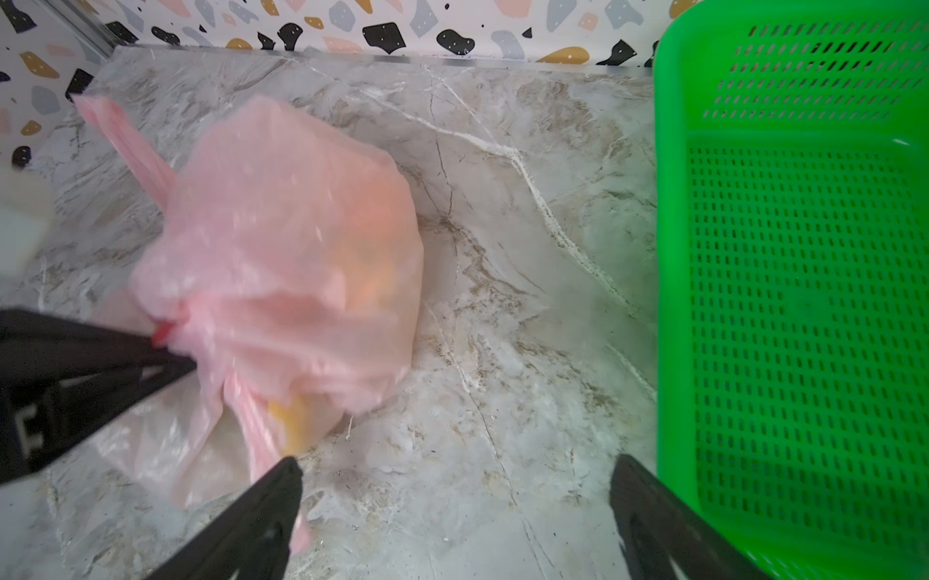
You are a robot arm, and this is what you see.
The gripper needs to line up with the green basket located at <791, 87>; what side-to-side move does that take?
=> 10.7 inches right.
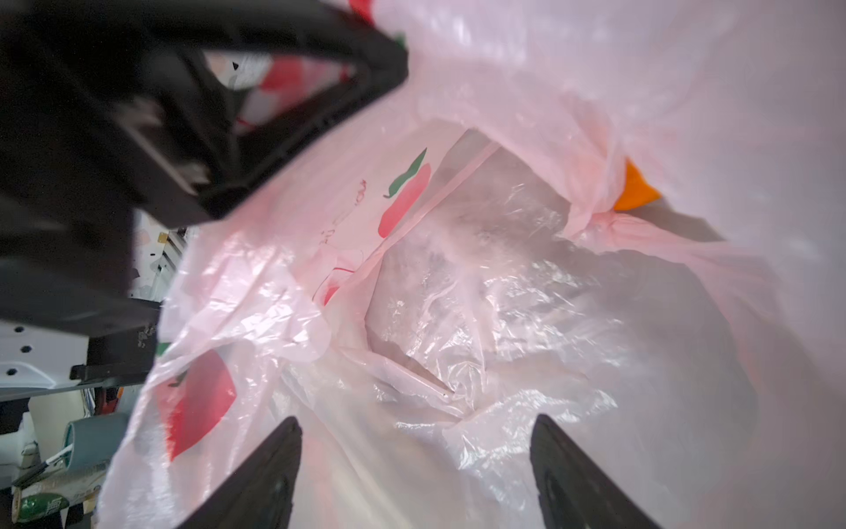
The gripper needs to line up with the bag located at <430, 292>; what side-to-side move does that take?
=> 0.6 inches right.
